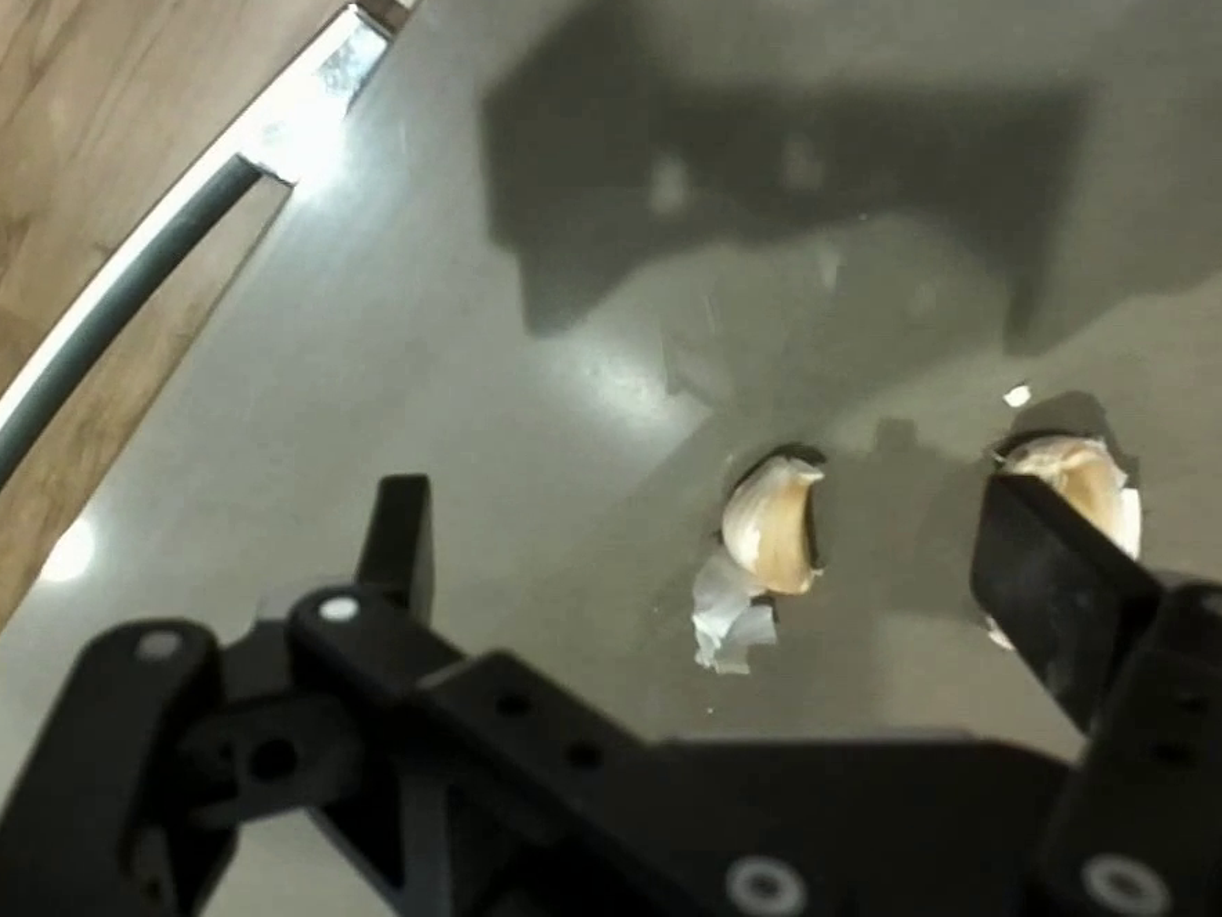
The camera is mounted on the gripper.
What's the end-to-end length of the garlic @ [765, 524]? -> I'd put the garlic @ [765, 524] at 0.029 metres.
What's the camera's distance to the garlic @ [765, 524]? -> About 0.212 metres.
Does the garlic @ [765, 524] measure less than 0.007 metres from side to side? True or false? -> False
